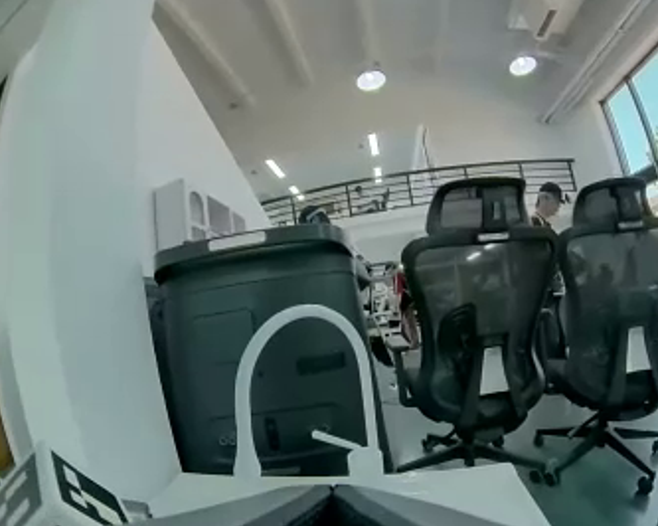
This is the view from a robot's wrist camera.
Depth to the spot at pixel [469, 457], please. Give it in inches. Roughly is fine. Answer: The spot at pixel [469, 457] sits about 39 inches away.
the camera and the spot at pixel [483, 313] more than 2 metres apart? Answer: No
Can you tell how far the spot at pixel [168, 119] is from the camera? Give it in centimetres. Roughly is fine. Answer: About 234 centimetres from the camera.
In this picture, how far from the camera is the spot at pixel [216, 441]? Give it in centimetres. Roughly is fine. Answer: Close to 61 centimetres.
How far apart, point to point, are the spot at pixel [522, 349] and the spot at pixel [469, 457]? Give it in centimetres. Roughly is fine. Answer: About 55 centimetres.
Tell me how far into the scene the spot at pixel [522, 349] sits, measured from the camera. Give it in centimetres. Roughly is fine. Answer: Estimated at 88 centimetres.
